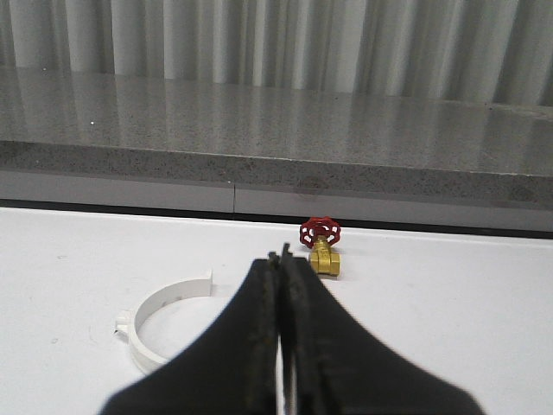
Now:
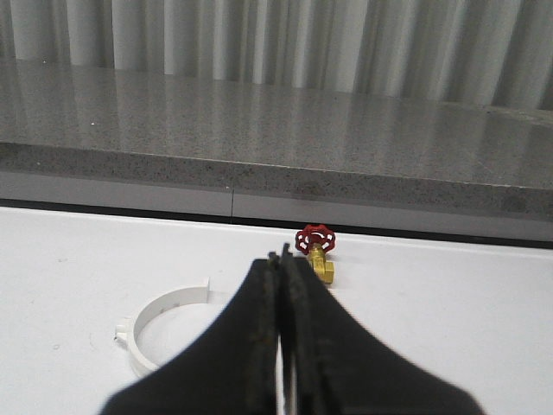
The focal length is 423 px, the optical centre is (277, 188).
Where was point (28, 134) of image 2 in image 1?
[26, 133]
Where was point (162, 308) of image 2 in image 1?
[164, 301]
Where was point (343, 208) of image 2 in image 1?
[347, 202]
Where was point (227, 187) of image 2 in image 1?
[229, 181]
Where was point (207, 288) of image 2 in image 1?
[210, 281]
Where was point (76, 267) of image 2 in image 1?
[75, 263]
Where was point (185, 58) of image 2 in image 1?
[184, 62]
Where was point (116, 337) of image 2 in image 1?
[116, 330]
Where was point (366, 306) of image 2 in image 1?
[374, 297]
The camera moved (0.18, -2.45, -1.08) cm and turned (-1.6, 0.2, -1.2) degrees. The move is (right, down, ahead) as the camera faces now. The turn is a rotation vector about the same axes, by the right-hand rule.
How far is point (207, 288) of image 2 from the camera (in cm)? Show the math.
In image 1: (210, 281)
Lens distortion: small
With the camera's turn undone = (210, 281) rotated by (1.6, -0.2, 1.2) degrees = (207, 267)
Disparity in y = 267 − 288 = -21 px
Pixels from centre = 267 − 188 = 79 px
Depth = (focal length × move down − pixels from centre × move ahead) ÷ disparity = (423 × (-2.45) − 79 × (-1.08)) ÷ (-21) = (-1036.35 − (-85.32)) ÷ (-21) = -951.03 ÷ (-21) = 45.3 cm
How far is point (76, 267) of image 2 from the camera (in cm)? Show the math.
In image 1: (75, 263)
Lens distortion: small
With the camera's turn undone = (75, 263) rotated by (1.6, -0.2, 1.2) degrees = (73, 247)
Disparity in y = 247 − 267 = -20 px
Pixels from centre = 247 − 188 = 59 px
Depth = (focal length × move down − pixels from centre × move ahead) ÷ disparity = (423 × (-2.45) − 59 × (-1.08)) ÷ (-20) = (-1036.35 − (-63.72)) ÷ (-20) = -972.63 ÷ (-20) = 48.6 cm
